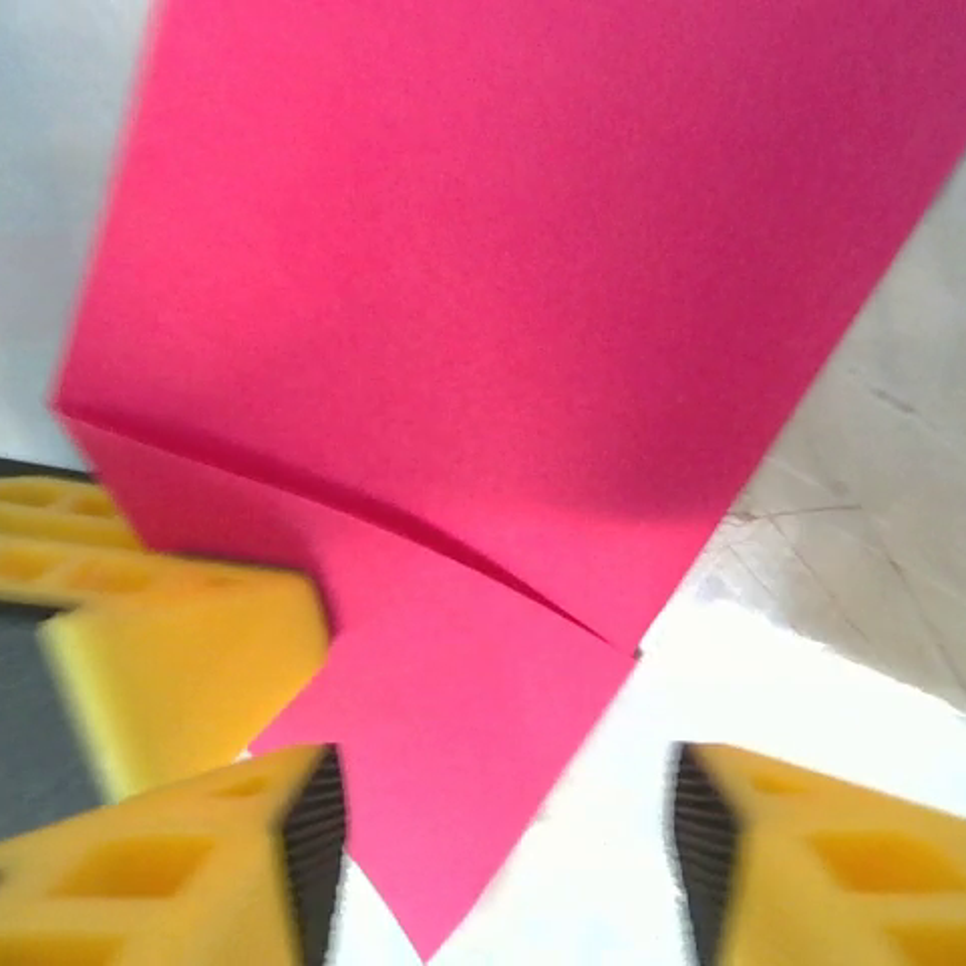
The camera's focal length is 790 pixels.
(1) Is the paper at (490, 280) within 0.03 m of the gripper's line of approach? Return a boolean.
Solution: false
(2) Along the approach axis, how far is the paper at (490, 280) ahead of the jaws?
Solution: 0.044 m
